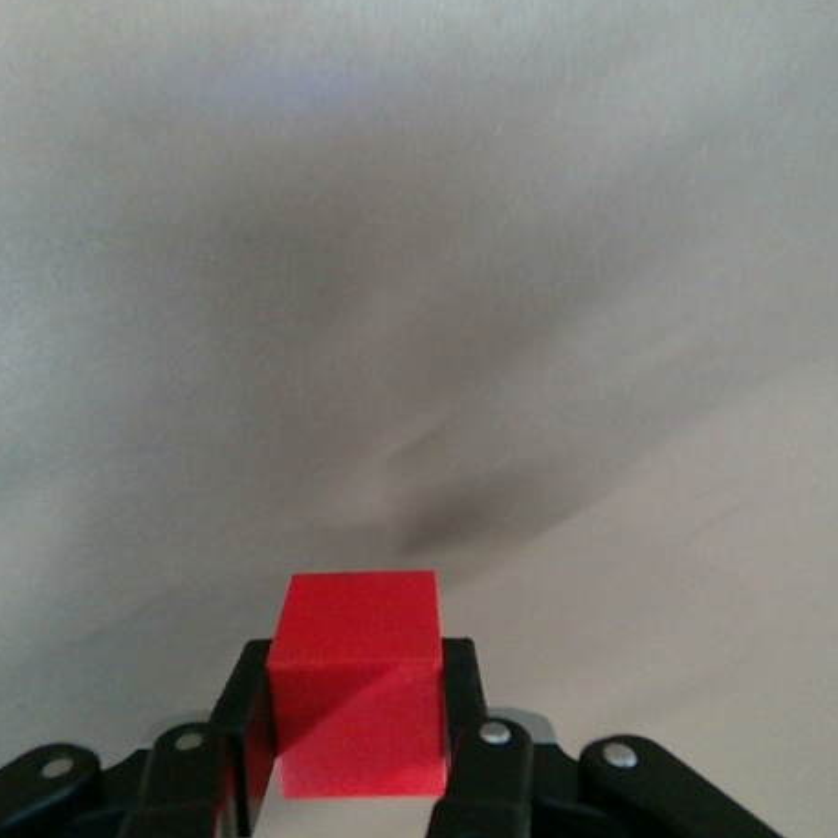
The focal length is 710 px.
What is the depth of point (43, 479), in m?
0.193
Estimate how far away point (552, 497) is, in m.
0.206
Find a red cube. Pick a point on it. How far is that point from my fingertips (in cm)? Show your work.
Where the fingertips would meet: pixel (359, 675), depth ≈ 16.4 cm
Red cube: pixel (356, 681), depth ≈ 14.0 cm
Forward = object depth - fingertip depth = 14.0 - 16.4 = -2.4 cm
Right of the fingertips ≈ 0.1 cm
Down from the fingertips ≈ -0.8 cm
Distance = √(forward² + right² + down²) = √((-2.4)² + 0.1² + (-0.8)²) = 2.5 cm
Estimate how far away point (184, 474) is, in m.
0.195
